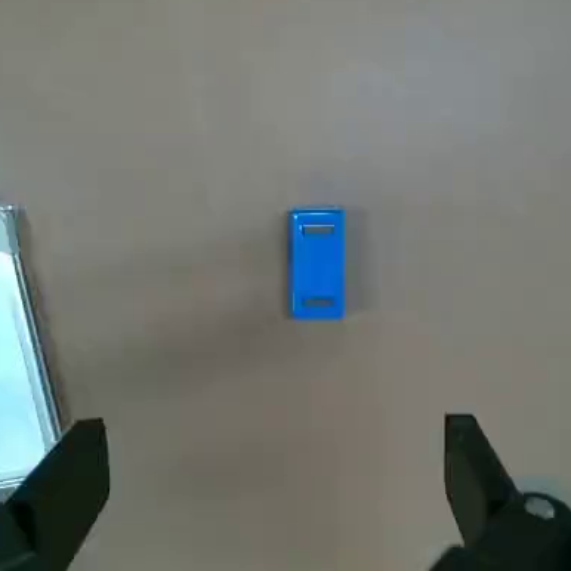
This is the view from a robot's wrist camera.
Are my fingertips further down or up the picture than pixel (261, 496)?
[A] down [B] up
B

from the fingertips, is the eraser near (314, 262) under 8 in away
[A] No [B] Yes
A

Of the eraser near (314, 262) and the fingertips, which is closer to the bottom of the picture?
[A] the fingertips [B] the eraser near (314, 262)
A

